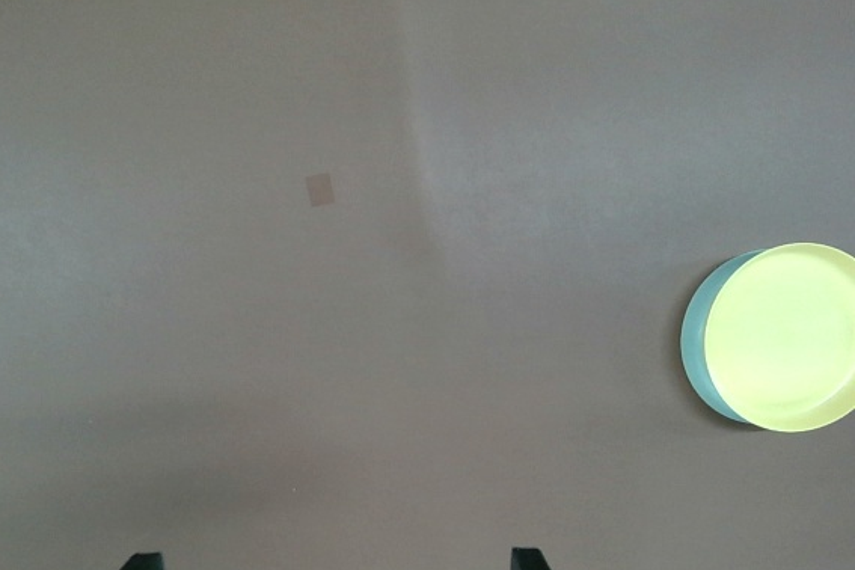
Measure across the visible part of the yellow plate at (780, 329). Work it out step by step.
Physical size ≈ 18.4 cm
Edge pixels: (779, 246), (779, 430)
Size in pixels = 430 - 246 = 184 px
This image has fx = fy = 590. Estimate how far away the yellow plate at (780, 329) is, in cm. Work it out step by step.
Distance = focal length · physical size / size in pixels = 590 · 18.4 / 184 = 59.0 cm
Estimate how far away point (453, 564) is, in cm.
62.0
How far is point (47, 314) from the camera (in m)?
0.584
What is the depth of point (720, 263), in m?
0.590
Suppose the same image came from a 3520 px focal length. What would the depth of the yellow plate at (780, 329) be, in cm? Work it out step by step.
Distance = focal length · physical size / size in pixels = 3520 · 18.4 / 184 = 352.0 cm
